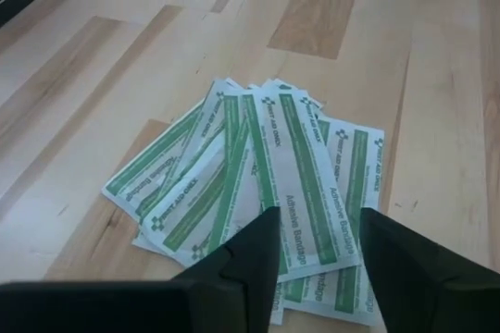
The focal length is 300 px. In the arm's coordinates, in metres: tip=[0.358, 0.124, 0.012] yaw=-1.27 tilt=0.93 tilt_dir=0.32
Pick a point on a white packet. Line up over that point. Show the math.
White packet: at (296, 178)
Spot straight below the gripper: (318, 239)
Gap right in the picture ≈ -0.009 m
Gap up in the picture ≈ 0.028 m
Picture right, in the arm's axes = (cos(yaw), sin(yaw)) = (cos(-1.27), sin(-1.27)) = (0.296, -0.955)
Picture up, in the arm's axes = (-sin(yaw), cos(yaw)) = (0.955, 0.296)
Move = gap right × picture right + gap up × picture up = -0.009 × (0.296, -0.955) + 0.028 × (0.955, 0.296) = (0.024, 0.017) m
New position = tip + move = (0.358, 0.124) + (0.024, 0.017) = (0.382, 0.141) m
Length of the move = √(0.024² + 0.017²) = 0.029 m
Lined up to begin with (within 0.02 m)? 0.029 ≥ 0.02, so no
